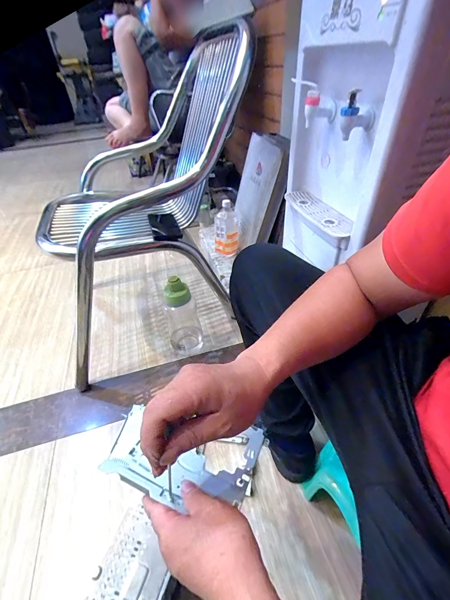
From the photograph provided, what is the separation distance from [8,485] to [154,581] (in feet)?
1.669

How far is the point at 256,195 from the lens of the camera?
1.122 meters

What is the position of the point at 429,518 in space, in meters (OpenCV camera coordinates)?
(0.198, 0.212, 0.278)

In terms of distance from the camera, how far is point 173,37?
5.874ft

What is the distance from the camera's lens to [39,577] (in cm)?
55.6

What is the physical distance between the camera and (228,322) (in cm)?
104.9

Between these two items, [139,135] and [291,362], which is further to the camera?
[139,135]

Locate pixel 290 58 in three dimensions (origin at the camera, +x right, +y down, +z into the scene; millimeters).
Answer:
(242, -891, 1059)

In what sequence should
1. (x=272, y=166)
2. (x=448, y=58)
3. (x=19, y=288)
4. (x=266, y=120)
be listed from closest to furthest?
(x=448, y=58)
(x=272, y=166)
(x=19, y=288)
(x=266, y=120)

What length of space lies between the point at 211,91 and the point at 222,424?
107.5 cm

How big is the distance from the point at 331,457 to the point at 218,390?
433mm

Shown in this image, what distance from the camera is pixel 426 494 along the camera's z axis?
0.287 m

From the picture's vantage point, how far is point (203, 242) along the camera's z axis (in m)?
1.361

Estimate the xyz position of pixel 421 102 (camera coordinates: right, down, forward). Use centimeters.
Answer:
(26.1, -26.2, 38.1)

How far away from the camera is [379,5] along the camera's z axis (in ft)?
1.171

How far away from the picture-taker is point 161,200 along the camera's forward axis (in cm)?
63.8

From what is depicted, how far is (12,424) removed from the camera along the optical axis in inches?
31.09

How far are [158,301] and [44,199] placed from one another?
6.067ft

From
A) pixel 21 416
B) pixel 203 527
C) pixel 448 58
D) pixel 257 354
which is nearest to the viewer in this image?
pixel 203 527

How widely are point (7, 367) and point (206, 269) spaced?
73.9 cm

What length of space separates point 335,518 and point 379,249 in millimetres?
560

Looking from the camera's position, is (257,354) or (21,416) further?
(21,416)

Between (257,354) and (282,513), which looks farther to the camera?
(282,513)
